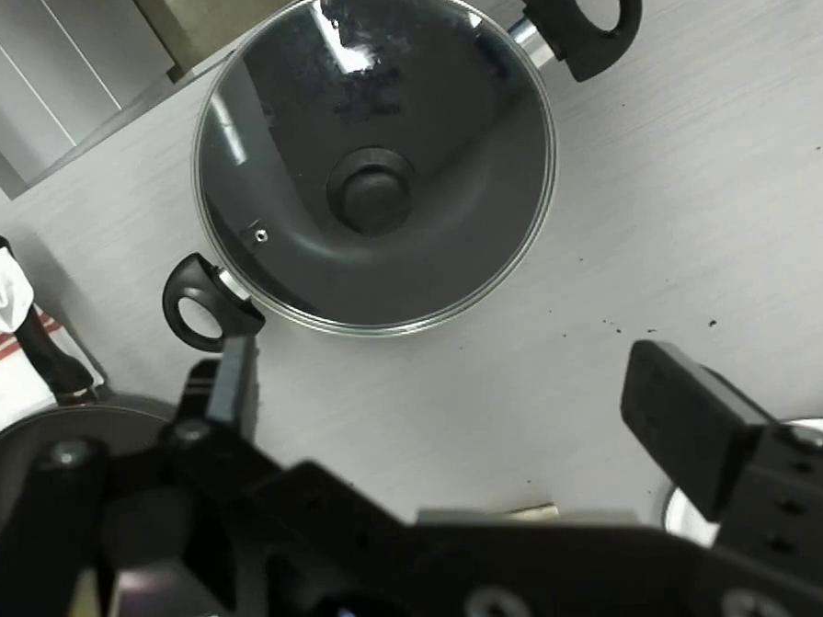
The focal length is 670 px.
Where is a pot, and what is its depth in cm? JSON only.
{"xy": [582, 23], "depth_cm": 40.7}
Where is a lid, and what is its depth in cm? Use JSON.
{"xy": [292, 149], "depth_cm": 47.1}
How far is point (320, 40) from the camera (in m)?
0.430
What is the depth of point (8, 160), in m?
0.650
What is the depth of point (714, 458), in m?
0.123
